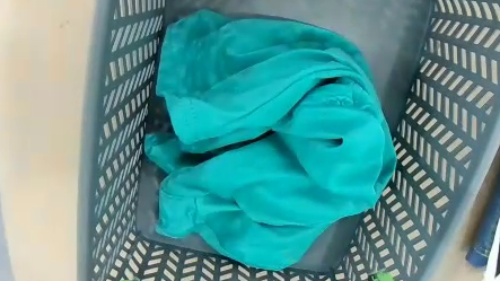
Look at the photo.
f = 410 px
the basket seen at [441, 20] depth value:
27 centimetres.
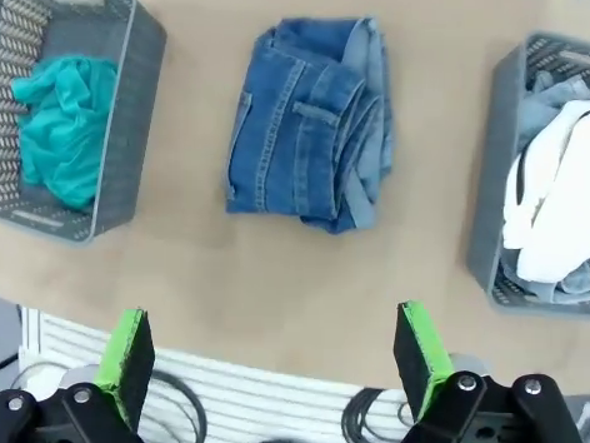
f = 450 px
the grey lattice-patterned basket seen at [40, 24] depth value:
60 centimetres.
